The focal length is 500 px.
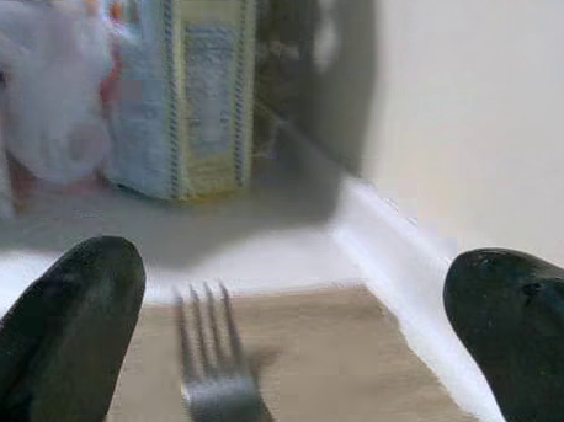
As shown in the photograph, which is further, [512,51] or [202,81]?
[202,81]

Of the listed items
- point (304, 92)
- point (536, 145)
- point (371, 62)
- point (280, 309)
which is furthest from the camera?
point (304, 92)

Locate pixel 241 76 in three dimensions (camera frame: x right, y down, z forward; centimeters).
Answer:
(-2.8, -9.1, 33.5)

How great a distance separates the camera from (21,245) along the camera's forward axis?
26.9cm

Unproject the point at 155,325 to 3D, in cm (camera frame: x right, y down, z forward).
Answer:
(-5.6, 5.0, 21.2)

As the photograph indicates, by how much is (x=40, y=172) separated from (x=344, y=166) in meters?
0.200

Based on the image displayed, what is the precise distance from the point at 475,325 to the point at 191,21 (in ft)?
0.857

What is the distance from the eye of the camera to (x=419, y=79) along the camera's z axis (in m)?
0.255

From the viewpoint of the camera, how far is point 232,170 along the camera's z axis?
355mm

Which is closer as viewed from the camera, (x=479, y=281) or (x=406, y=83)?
(x=479, y=281)

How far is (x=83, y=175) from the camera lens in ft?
1.072

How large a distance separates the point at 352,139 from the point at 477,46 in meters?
0.122

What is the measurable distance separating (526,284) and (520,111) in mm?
131

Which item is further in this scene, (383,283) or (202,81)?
(202,81)

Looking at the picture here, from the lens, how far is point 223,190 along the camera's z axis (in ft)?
1.164

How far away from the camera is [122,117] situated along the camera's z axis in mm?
317

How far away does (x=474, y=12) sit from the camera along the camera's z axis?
213 mm

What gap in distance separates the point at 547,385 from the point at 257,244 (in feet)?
0.748

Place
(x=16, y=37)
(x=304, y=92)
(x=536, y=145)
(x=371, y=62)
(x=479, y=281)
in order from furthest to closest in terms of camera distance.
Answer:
(x=304, y=92) > (x=371, y=62) > (x=16, y=37) > (x=536, y=145) > (x=479, y=281)

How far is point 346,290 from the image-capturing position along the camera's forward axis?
25.2 cm

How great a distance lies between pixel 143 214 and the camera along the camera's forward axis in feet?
1.049

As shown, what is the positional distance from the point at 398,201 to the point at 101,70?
0.628 ft

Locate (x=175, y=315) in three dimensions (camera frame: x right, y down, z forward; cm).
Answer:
(-4.9, 4.8, 22.1)
